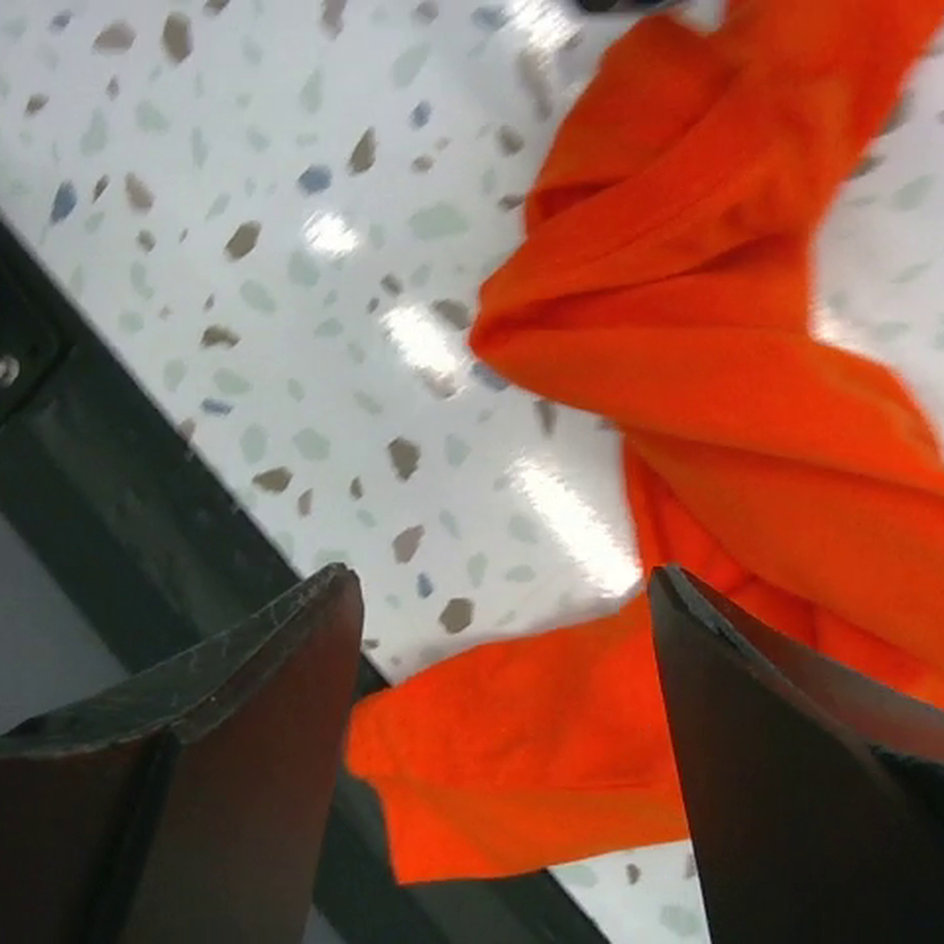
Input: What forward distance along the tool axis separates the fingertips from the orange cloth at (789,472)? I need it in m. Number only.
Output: 0.100
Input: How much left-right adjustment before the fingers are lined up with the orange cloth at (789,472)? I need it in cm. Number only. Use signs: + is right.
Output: 10.3
